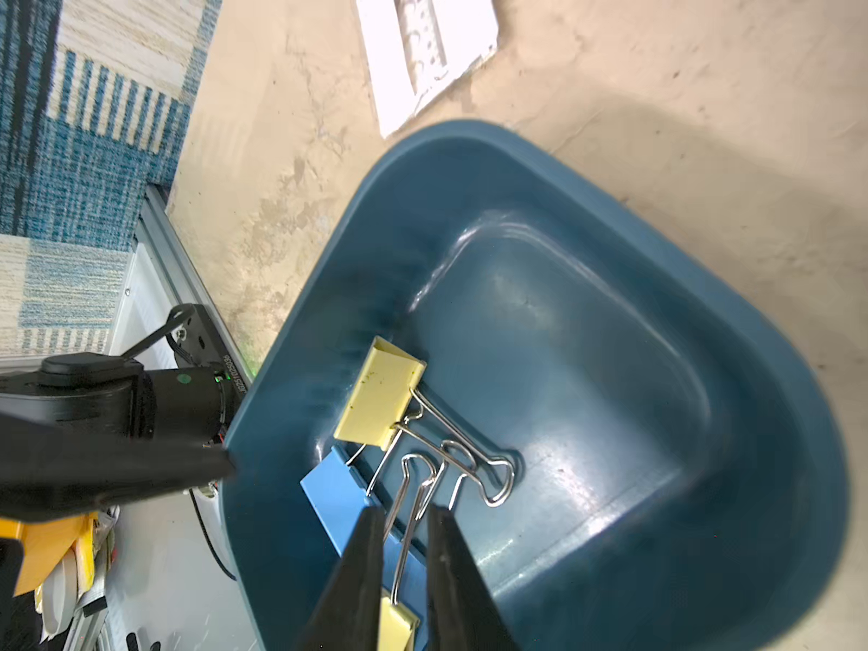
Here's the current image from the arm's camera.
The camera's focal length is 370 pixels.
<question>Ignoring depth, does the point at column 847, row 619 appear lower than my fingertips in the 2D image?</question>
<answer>yes</answer>
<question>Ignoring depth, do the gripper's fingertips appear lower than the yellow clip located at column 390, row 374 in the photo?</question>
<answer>yes</answer>
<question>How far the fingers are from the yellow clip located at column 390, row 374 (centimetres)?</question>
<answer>about 9.7 centimetres</answer>
